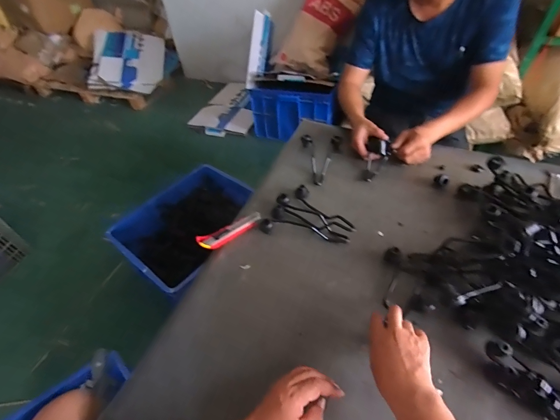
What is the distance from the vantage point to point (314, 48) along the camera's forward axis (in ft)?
6.329

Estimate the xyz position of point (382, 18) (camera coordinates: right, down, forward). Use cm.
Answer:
(30.9, -57.7, 90.8)

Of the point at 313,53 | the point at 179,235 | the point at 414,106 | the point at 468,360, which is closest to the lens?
the point at 468,360

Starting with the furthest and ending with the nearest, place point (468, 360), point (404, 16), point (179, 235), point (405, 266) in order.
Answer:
point (179, 235) → point (404, 16) → point (405, 266) → point (468, 360)

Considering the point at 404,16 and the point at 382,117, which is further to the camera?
the point at 382,117

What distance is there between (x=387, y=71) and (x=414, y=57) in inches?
3.48

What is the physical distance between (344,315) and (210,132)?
6.388 ft

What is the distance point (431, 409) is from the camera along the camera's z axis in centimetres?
36.2

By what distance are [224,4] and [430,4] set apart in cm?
210.9

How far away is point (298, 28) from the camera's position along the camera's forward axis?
72.11 inches

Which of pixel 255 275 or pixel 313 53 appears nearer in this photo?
pixel 255 275

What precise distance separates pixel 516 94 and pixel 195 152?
6.156ft

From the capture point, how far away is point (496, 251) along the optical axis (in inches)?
21.20

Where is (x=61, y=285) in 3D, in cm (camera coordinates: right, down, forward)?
(-112.6, 38.6, 155.4)

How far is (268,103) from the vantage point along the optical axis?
6.563ft

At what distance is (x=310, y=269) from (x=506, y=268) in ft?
1.173

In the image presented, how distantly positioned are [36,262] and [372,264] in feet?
5.432

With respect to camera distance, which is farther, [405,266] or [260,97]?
[260,97]

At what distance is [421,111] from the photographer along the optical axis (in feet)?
3.328

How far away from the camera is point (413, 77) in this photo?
0.975 m

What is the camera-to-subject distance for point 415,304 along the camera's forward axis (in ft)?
1.823

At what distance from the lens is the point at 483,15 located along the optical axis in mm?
806

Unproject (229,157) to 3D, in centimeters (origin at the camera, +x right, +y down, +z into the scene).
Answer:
(-37.4, -39.2, 224.0)
